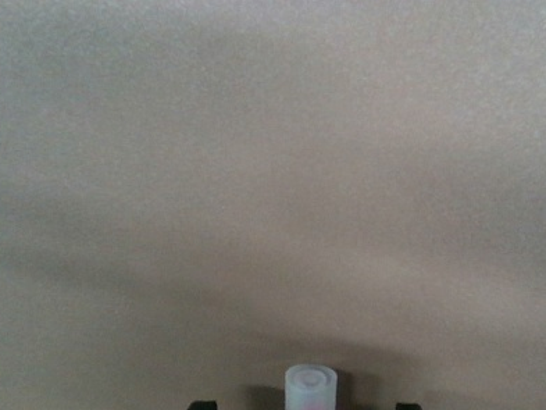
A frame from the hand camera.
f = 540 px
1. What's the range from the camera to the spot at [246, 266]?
Its depth is about 15.8 cm.
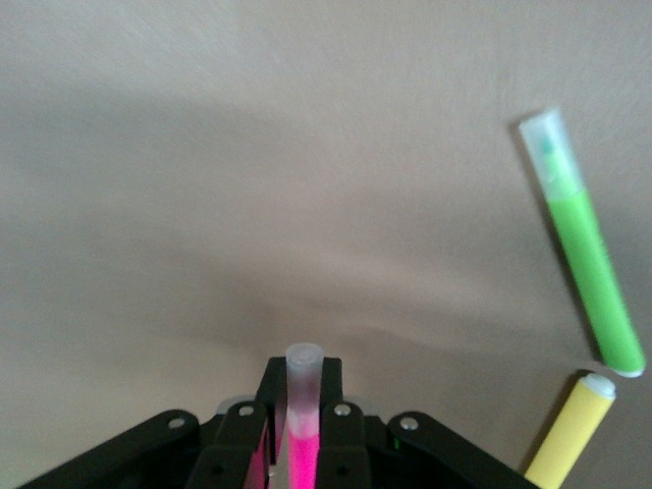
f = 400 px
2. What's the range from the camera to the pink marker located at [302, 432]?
Its depth is about 15.8 cm.
